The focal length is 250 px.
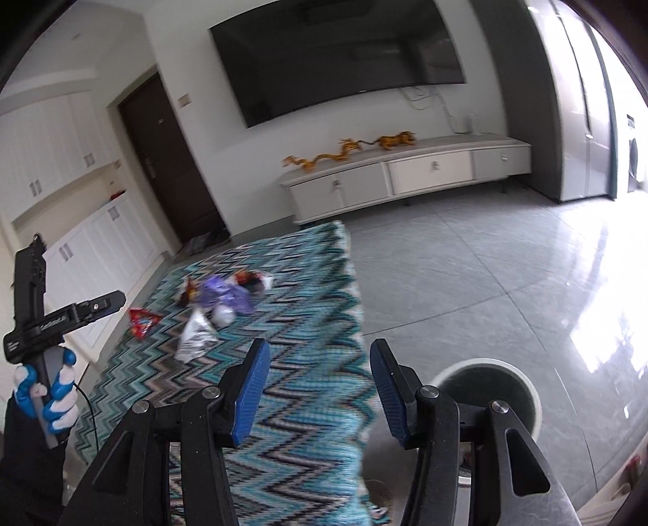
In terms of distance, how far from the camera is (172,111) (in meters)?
1.686

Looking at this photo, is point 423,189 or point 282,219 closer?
point 423,189

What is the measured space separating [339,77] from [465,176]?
3.372 ft

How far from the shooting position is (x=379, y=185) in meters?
1.401

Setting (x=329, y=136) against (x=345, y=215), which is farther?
(x=345, y=215)

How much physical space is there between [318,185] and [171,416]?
4.812 feet

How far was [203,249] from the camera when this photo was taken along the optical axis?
209.7 cm

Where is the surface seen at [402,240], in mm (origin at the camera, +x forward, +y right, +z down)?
(1278, 440, -221)

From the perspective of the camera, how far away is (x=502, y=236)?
41.28 inches

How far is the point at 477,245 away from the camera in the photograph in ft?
3.477

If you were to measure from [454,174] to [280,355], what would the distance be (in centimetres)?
157.8

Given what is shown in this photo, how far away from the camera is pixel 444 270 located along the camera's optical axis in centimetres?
100.8

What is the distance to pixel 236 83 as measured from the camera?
1148mm

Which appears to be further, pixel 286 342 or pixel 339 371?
pixel 286 342

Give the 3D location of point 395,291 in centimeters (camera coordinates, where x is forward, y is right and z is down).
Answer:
(100.8, 31.4, 4.1)

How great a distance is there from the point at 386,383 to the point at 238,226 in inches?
77.46

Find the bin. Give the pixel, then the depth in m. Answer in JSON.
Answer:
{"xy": [489, 384], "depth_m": 0.397}

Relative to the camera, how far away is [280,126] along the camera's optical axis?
1.397 m
